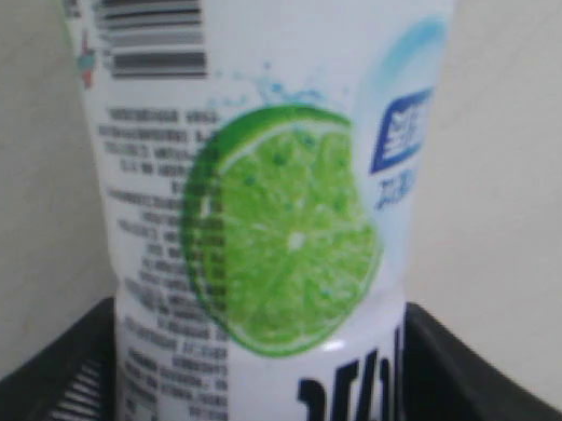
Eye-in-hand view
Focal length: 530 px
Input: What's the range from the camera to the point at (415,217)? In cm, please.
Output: 14.8 centimetres.
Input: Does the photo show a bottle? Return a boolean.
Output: true
